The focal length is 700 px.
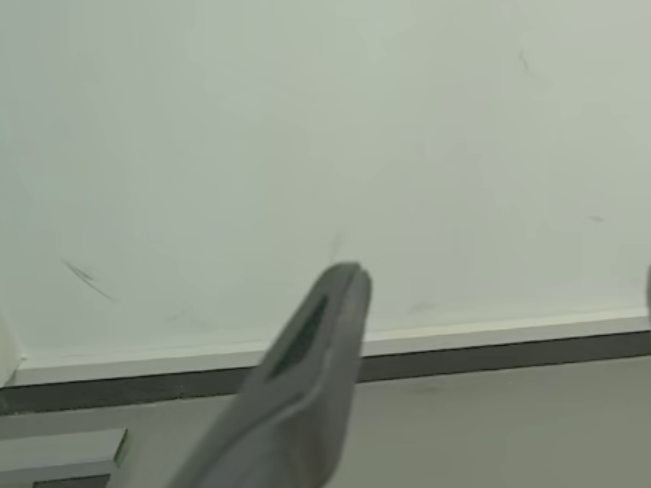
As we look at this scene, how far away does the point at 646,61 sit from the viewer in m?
0.621

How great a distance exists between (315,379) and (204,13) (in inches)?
24.41

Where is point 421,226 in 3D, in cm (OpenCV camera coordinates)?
(10.4, -1.9, 74.5)

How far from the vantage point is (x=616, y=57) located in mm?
624

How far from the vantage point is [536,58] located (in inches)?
25.01

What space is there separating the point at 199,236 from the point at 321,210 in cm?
13.2

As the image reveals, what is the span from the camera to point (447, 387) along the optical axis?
824mm

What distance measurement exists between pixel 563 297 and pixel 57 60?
0.570 metres

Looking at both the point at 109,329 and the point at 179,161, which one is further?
the point at 109,329

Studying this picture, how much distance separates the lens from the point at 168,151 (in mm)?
734

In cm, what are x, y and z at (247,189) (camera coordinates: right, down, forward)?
(-7.5, -5.6, 74.5)

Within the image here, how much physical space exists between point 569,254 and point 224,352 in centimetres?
41.3

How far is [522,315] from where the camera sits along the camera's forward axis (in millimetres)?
792

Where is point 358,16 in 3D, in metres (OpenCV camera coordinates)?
(0.031, -0.209, 0.640)

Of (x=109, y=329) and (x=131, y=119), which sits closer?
(x=131, y=119)

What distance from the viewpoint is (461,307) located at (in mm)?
794

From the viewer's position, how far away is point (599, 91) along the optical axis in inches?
25.29

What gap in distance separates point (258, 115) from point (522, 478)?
0.452 metres

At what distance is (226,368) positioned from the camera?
853 mm

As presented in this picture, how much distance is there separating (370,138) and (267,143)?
0.335ft
